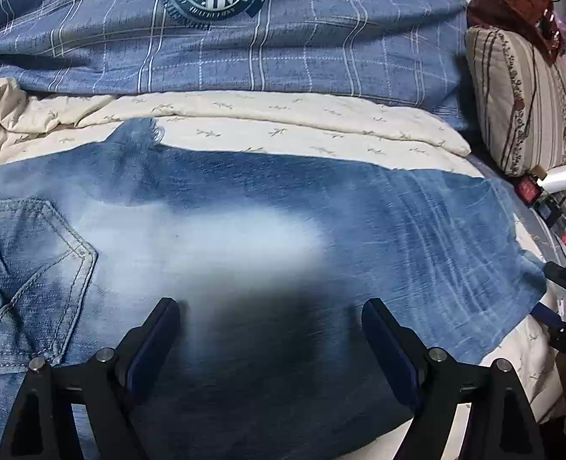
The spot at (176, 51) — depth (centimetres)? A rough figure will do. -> Approximately 28 centimeters
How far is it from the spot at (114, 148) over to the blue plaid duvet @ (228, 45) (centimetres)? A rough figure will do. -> Approximately 24 centimeters
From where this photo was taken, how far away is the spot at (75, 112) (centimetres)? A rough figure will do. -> Approximately 23 centimeters
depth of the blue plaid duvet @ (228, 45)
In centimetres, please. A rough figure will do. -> Approximately 29 centimeters
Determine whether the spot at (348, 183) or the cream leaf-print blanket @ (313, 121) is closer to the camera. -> The spot at (348, 183)
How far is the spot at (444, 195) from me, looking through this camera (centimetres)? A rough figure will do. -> Approximately 20 centimeters
